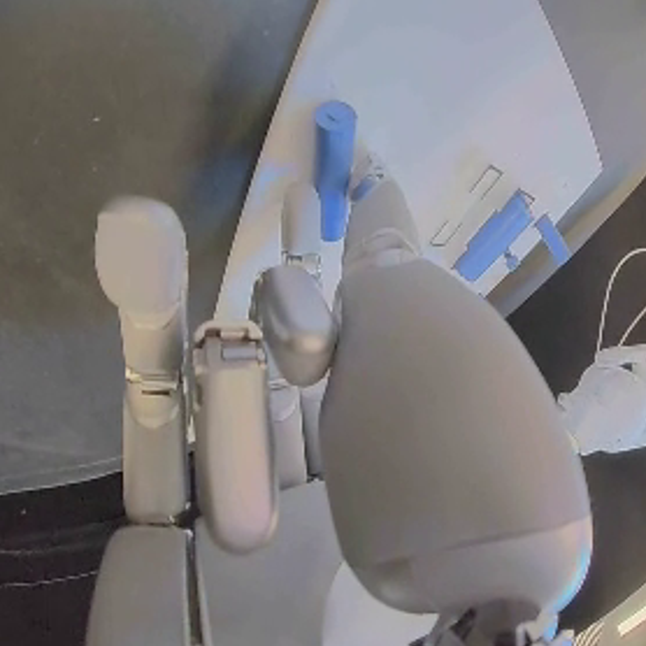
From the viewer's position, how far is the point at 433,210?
0.520 ft

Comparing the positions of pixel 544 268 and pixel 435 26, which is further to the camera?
pixel 544 268

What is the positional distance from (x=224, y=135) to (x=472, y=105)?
4.20 inches

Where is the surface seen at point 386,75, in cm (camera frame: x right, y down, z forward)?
(2.1, -6.8, 9.2)

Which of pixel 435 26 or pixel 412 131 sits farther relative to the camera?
pixel 412 131

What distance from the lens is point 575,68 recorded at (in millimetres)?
116

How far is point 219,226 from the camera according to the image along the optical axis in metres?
0.121

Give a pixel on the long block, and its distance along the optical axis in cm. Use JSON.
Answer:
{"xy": [493, 233], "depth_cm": 17.5}

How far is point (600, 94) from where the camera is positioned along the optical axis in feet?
0.470

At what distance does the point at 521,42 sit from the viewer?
0.312 ft

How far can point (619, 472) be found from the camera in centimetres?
65.8

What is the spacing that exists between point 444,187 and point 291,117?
0.303 ft

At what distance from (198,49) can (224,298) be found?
0.331 feet

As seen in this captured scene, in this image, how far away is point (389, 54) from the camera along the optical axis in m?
0.086

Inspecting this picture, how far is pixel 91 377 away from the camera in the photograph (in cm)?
16.0

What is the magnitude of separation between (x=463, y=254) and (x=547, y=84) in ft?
0.336

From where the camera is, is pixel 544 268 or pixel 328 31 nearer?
pixel 328 31

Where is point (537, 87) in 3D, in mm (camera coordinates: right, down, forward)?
(111, -98, 119)
